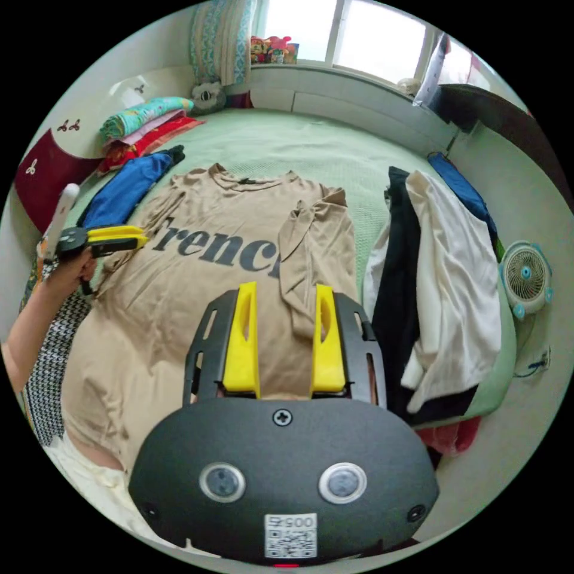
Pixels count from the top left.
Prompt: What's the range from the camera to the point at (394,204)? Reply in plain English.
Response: The depth of the point at (394,204) is 20.7 cm.

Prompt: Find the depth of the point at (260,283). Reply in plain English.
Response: The scene depth at the point at (260,283) is 21.8 cm.

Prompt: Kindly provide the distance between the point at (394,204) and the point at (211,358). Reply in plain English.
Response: The point at (394,204) and the point at (211,358) are 29.0 cm apart.

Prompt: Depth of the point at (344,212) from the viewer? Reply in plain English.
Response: Along the camera's viewing axis, the point at (344,212) is 26.7 cm out.

